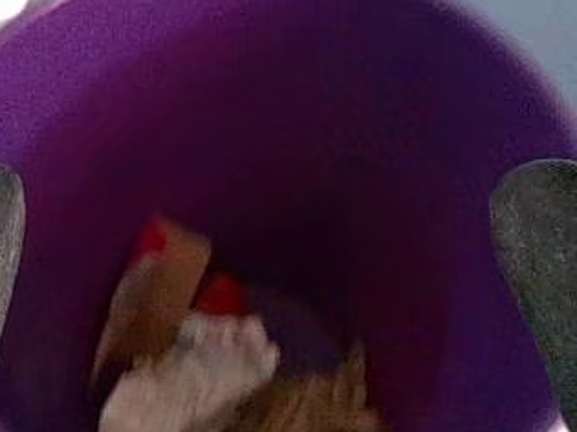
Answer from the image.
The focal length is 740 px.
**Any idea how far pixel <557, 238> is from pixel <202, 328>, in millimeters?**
In the real scene, pixel <557, 238> and pixel <202, 328> are separated by 471mm, point to point.

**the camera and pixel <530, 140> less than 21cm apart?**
No

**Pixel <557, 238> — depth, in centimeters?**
The estimated depth of pixel <557, 238> from the camera is 9.0cm.

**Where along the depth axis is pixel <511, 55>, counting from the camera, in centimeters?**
Relative to the camera, pixel <511, 55> sits at a depth of 34.8cm.

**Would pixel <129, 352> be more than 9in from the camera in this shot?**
Yes

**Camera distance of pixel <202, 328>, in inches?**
In camera coordinates, pixel <202, 328> has a depth of 21.5in.

